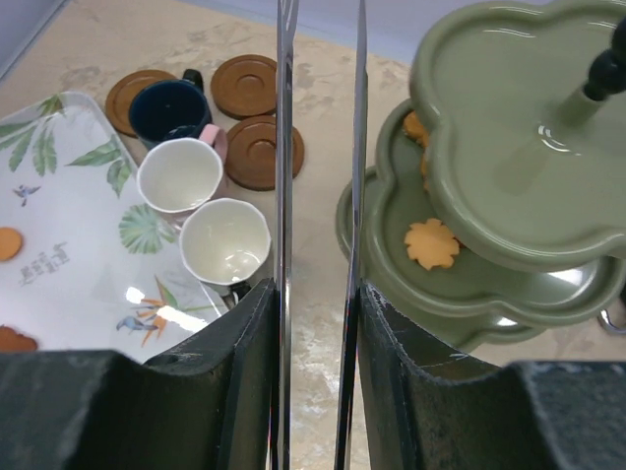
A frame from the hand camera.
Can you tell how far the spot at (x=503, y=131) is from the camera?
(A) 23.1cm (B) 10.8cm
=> (A) 23.1cm
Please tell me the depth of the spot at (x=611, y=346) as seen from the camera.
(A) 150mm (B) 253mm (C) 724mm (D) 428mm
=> (D) 428mm
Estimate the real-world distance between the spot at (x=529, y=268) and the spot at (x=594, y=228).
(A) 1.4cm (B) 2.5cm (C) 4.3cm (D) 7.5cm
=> (C) 4.3cm
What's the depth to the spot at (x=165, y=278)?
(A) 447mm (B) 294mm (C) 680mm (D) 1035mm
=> (A) 447mm
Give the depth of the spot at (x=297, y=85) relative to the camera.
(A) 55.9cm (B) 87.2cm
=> (A) 55.9cm
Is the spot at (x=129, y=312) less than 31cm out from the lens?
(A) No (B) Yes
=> (A) No
